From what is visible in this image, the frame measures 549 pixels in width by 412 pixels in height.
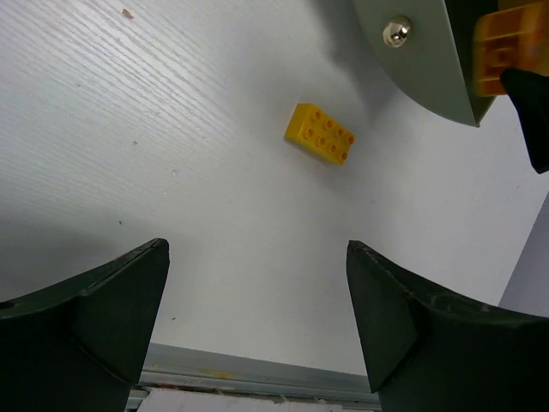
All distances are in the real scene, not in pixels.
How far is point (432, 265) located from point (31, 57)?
528 millimetres

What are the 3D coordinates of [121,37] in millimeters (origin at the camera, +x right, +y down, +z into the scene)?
(-92, -108, 210)

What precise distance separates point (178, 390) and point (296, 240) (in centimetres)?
17.4

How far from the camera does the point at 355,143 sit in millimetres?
351

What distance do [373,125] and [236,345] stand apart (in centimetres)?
26.6

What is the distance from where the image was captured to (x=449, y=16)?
0.233 m

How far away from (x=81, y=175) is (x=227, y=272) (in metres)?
0.142

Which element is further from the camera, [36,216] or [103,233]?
[103,233]

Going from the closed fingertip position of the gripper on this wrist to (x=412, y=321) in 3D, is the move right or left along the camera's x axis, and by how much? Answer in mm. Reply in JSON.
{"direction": "right", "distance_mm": 40}

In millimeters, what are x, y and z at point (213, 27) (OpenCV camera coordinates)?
(-39, -130, 240)

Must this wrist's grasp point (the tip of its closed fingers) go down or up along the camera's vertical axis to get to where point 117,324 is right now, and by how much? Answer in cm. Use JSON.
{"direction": "down", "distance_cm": 1.8}

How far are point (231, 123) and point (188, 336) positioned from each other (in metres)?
0.186

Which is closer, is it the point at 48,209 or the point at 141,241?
the point at 48,209

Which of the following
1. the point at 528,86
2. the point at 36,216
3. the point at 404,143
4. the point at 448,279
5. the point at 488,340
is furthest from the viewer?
the point at 448,279

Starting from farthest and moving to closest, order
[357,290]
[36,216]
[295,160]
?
[295,160] → [36,216] → [357,290]

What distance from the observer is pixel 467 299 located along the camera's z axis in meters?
0.082

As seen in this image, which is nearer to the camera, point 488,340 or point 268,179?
point 488,340

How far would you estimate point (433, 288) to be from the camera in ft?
0.297

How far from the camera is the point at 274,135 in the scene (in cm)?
29.2

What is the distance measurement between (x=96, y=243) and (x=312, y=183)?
0.196 meters

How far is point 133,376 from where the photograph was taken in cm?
11.3

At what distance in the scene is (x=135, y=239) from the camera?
0.246 meters

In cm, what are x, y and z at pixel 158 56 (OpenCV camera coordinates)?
(-7.4, -10.3, 22.5)

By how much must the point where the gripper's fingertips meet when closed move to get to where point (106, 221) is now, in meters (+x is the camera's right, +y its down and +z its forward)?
(-0.106, -0.009, 0.082)

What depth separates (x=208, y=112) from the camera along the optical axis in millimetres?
254

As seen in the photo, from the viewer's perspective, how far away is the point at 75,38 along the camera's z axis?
0.197m

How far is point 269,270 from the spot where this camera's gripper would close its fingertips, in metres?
0.182
